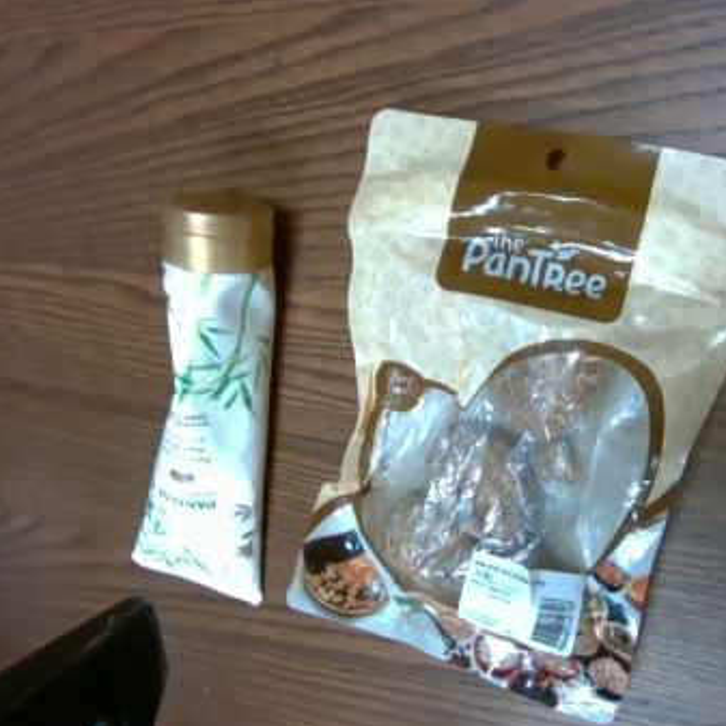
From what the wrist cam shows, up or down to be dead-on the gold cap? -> up
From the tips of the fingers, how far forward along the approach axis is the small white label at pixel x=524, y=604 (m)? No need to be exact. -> 0.15 m
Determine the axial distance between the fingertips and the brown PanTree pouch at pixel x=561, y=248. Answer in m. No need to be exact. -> 0.18 m
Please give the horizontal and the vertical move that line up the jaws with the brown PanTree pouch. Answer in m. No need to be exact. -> right 0.04 m and up 0.01 m
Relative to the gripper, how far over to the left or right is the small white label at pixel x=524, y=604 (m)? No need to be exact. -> right 0.03 m
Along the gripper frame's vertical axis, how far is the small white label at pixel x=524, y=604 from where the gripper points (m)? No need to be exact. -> down 0.13 m
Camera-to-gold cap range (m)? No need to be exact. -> 0.29 m
